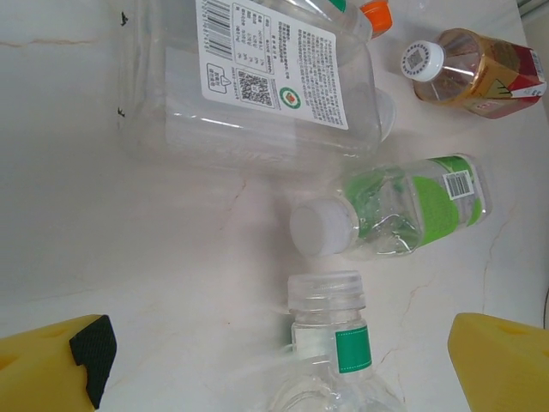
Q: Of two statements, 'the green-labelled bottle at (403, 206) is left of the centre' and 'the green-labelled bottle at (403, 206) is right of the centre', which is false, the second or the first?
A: the first
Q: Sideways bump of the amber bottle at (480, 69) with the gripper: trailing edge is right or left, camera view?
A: left
